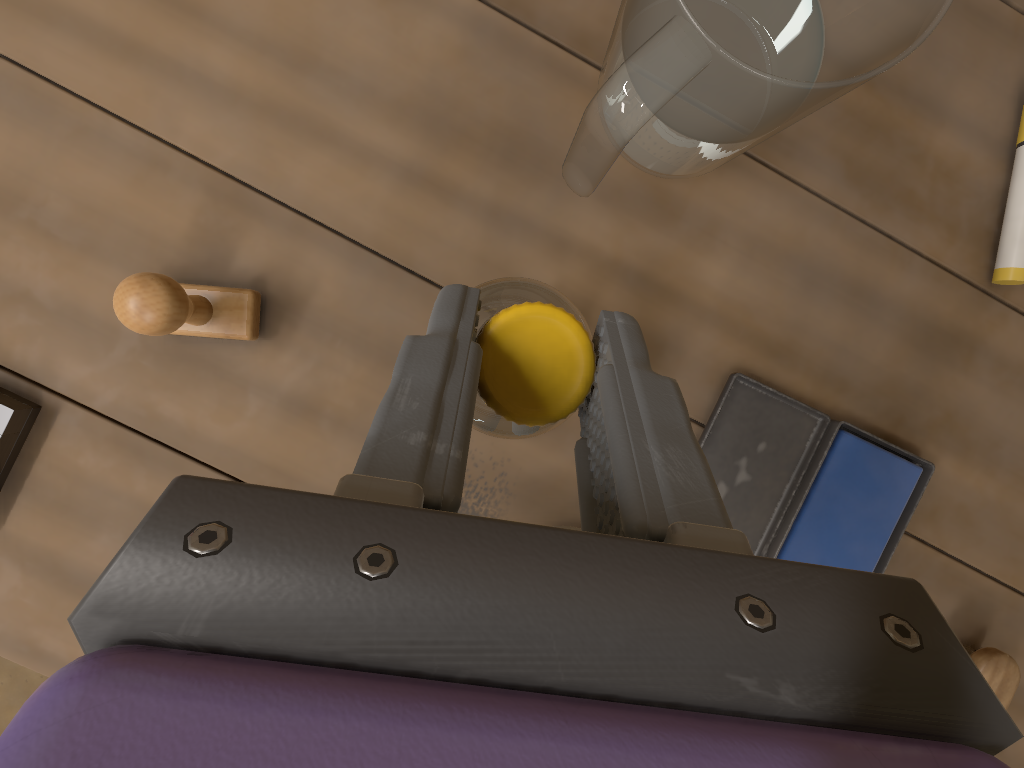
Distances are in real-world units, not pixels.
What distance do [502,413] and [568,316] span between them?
28 millimetres

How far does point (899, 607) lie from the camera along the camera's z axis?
0.067m

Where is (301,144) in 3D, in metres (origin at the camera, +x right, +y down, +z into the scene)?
(-0.127, -0.145, 0.334)

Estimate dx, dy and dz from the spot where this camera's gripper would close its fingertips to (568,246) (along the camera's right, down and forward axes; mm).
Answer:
(30, -75, 195)

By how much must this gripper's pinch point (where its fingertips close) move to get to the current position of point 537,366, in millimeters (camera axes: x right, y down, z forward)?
(1, 7, -19)

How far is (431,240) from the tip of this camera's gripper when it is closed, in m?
0.212

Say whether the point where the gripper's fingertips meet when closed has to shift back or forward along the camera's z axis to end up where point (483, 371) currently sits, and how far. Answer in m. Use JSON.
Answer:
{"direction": "back", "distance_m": 0.020}

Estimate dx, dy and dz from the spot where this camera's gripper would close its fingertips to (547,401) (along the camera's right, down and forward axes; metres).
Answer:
(0.003, 0.016, -0.018)

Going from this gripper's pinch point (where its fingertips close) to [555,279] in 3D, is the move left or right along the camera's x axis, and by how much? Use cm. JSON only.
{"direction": "right", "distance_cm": 2.2}

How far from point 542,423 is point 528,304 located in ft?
0.096

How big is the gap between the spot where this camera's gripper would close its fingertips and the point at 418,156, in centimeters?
23.4

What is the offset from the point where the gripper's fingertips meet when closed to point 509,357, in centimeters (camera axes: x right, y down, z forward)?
(-0.6, 0.5, -1.9)

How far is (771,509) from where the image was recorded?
1.194 ft

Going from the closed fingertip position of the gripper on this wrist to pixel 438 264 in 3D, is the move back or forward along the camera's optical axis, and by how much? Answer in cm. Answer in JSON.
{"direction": "forward", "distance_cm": 19.1}

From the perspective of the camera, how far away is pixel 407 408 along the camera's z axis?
9.7 centimetres

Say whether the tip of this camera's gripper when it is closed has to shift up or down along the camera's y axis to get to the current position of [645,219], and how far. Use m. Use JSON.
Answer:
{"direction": "up", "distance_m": 0.093}

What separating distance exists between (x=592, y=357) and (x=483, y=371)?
0.027m

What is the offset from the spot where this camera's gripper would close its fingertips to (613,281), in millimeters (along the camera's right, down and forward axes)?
(59, -54, 198)

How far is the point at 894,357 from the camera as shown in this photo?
0.365 metres

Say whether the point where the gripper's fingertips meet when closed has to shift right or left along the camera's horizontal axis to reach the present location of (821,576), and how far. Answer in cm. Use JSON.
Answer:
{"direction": "right", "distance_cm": 3.3}
